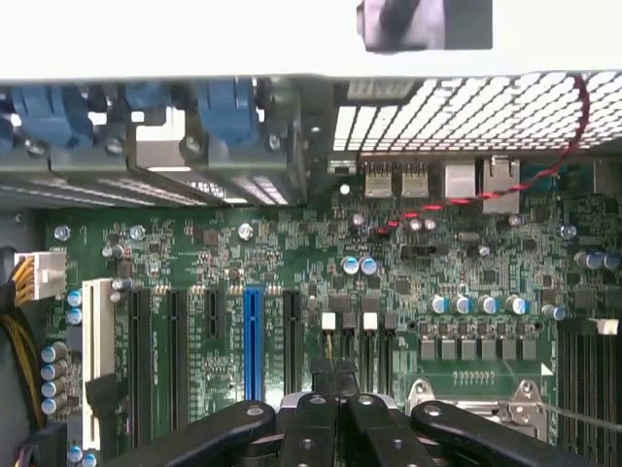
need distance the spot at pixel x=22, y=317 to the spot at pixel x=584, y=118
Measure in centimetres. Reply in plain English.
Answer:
Straight-line distance, the spot at pixel x=22, y=317 to the spot at pixel x=584, y=118: 24.2 centimetres.
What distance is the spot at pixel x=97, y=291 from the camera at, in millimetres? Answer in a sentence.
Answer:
The spot at pixel x=97, y=291 lies at roughly 192 millimetres from the camera.
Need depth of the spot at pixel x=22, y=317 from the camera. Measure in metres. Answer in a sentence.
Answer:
The camera is separated from the spot at pixel x=22, y=317 by 0.188 metres.
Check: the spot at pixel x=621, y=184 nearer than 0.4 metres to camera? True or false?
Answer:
True.
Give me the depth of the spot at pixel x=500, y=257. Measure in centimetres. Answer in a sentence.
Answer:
The estimated depth of the spot at pixel x=500, y=257 from the camera is 20.2 centimetres.
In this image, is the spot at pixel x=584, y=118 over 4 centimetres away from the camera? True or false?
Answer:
True.
